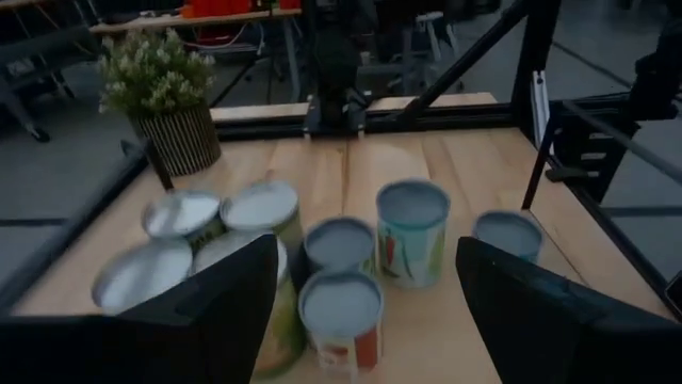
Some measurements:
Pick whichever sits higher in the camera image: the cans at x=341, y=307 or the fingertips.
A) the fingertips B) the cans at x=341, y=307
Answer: A)
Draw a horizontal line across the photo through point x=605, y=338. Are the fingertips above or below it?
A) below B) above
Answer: B)
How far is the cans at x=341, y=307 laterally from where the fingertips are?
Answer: left: 12 mm
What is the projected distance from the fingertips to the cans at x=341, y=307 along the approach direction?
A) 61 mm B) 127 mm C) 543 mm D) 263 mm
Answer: B)
